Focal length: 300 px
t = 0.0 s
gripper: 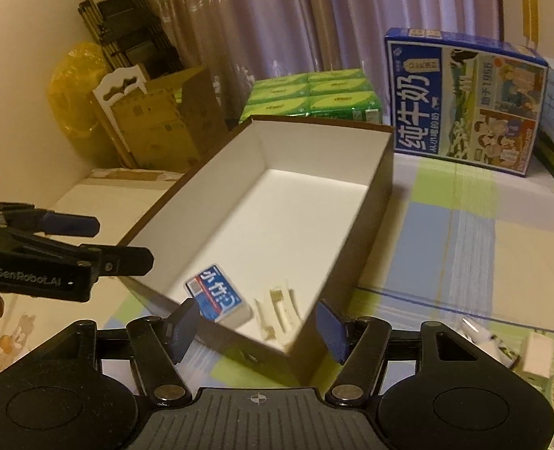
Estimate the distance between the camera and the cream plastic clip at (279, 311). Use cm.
35.3
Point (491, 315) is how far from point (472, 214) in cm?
16.9
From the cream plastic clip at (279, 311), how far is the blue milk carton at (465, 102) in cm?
43.4
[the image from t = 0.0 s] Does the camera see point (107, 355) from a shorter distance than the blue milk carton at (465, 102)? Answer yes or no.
yes
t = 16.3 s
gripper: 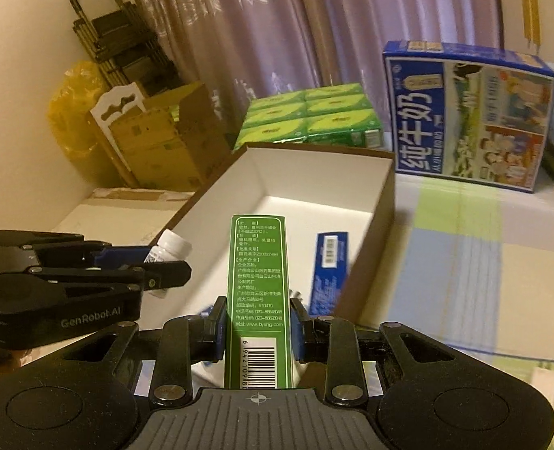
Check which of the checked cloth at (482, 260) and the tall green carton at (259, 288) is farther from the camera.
checked cloth
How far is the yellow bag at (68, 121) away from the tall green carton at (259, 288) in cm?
148.4
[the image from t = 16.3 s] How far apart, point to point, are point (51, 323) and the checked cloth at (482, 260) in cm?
45.7
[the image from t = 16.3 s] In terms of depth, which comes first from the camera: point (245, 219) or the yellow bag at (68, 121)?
point (245, 219)
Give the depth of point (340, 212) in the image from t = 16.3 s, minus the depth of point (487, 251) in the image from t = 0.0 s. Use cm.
13.8
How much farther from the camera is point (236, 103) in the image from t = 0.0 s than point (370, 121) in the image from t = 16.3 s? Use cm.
128.8
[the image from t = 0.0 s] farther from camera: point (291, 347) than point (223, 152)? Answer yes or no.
no
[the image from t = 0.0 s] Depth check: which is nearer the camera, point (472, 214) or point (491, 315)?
point (491, 315)
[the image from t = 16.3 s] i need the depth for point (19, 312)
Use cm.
8.0
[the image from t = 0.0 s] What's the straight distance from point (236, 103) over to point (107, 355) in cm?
188.4
